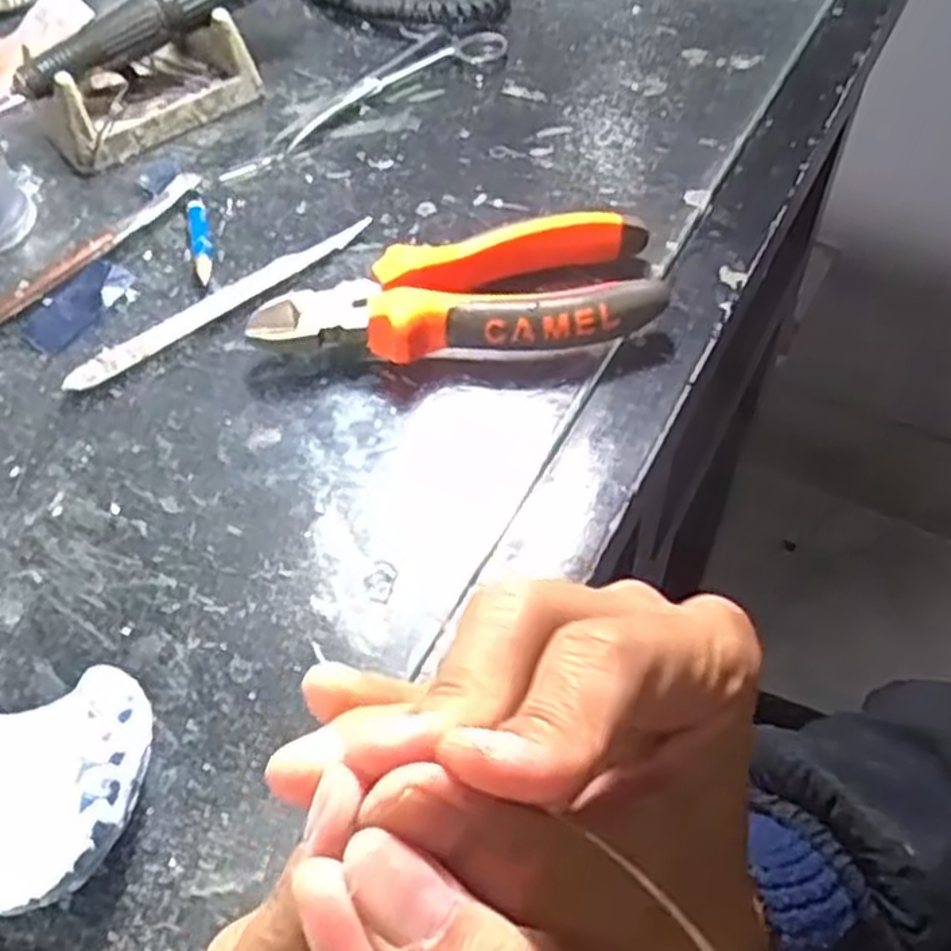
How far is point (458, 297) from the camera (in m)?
0.344
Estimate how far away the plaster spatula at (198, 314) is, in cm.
37.9
